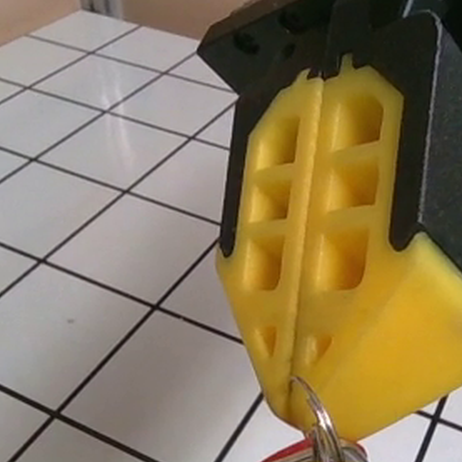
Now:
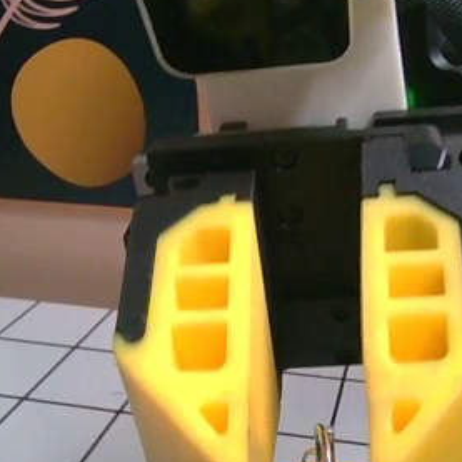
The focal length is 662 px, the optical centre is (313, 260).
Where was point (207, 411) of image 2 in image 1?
moved
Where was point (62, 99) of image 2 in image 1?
out of view
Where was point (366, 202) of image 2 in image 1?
moved
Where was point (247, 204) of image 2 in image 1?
moved
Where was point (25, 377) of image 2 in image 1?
[192, 117]
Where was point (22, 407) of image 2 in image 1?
[189, 146]
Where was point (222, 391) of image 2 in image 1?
moved
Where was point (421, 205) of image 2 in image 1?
moved
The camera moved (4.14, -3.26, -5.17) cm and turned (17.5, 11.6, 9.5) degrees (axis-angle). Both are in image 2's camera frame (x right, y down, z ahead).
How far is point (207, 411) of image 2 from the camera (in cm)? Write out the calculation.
In image 1: it moved, so can't triangulate
Estimated depth ≈ 11.1 cm
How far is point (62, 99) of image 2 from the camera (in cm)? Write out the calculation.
In image 1: out of view, so can't triangulate
Estimated depth ≈ 79.8 cm
